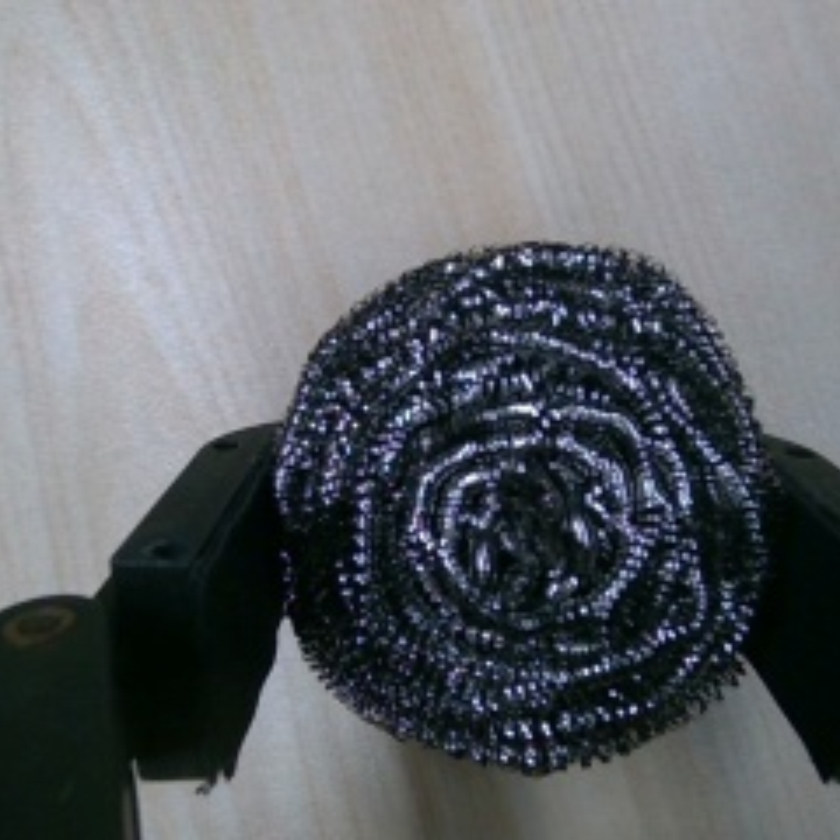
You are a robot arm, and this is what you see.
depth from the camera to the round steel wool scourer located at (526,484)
6.5 cm
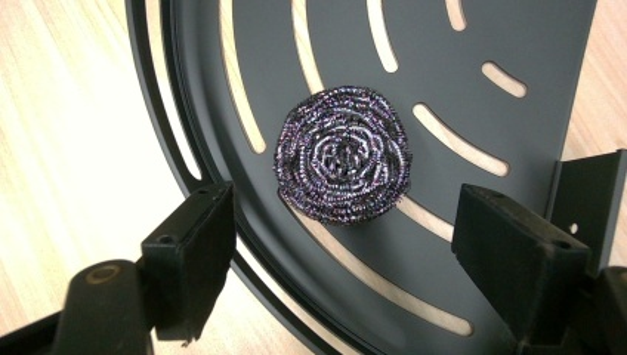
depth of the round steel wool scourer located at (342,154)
12.8 cm
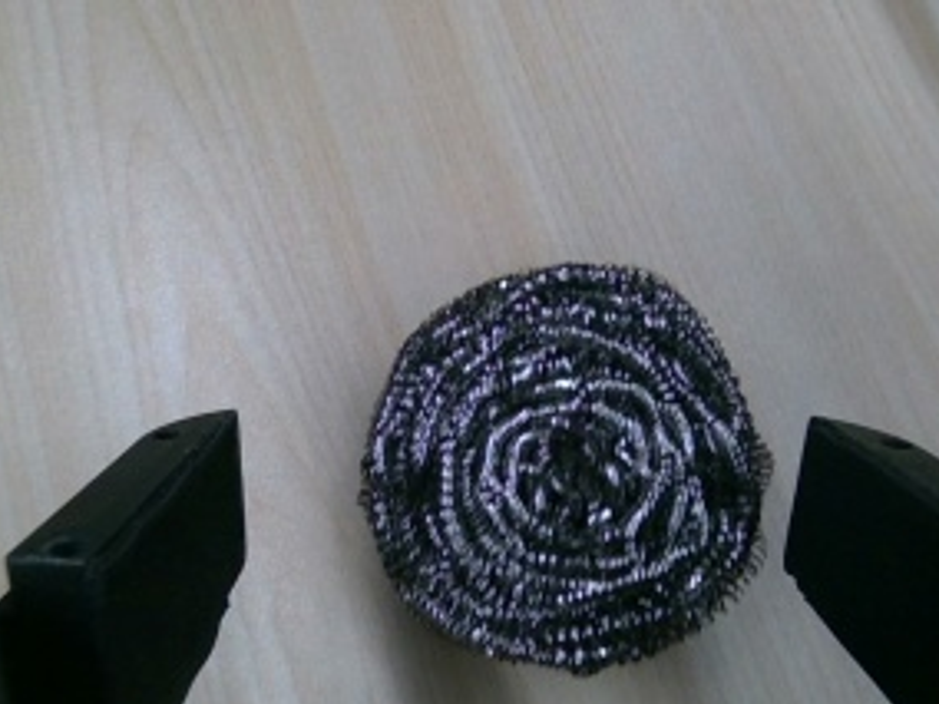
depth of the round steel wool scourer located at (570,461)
9.6 cm
